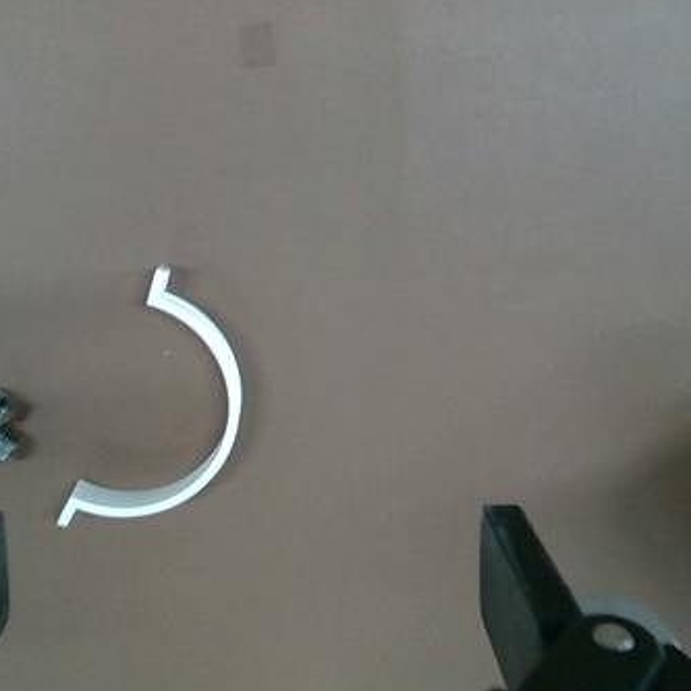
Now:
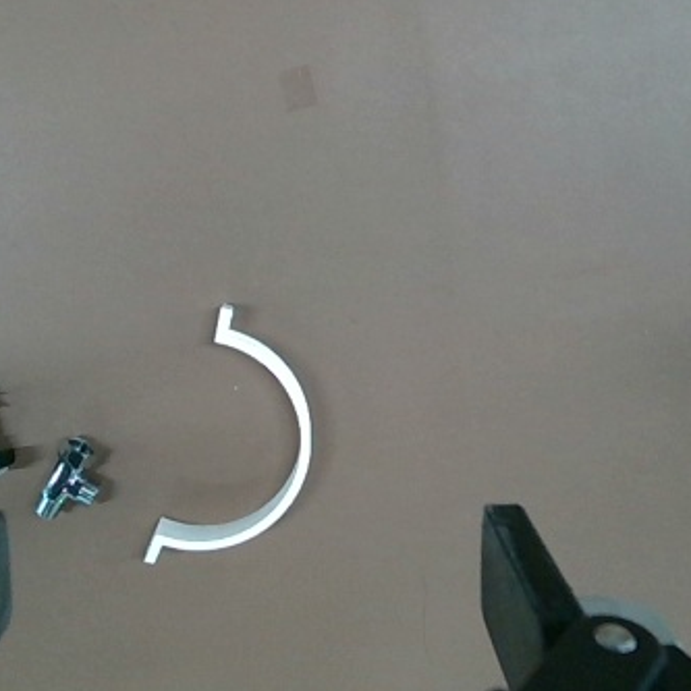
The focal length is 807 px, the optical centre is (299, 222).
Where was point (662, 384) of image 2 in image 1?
[607, 385]
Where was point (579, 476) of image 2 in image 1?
[513, 471]
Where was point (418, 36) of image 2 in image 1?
[389, 0]
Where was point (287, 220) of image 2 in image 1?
[234, 183]
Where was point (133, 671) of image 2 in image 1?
[39, 633]
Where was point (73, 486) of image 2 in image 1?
out of view
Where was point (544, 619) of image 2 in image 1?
on the gripper
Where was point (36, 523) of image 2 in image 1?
out of view
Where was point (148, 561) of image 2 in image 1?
[61, 524]
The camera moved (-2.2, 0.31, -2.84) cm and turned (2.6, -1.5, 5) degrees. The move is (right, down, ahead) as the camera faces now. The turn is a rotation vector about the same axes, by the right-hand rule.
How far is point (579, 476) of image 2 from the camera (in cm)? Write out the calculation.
Match in image 1: (513, 471)
Lens distortion: small
Without the rotation = (513, 471) rotated by (-2.6, 1.5, -5) degrees = (562, 493)
Disparity in x = 562 - 579 = -17 px
Pixels from centre = 562 - 299 = 263 px
Depth = (focal length · move right - pixels from centre · move ahead) / disparity = (807 · (-2.2) - 263 · (-2.84)) / (-17) = (-1775.4 - (-746.92)) / (-17) = -1028.48 / (-17) = 60.5 cm
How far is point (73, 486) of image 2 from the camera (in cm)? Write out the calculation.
Match in image 1: out of view, so can't triangulate
Estimated depth ≈ 58.5 cm
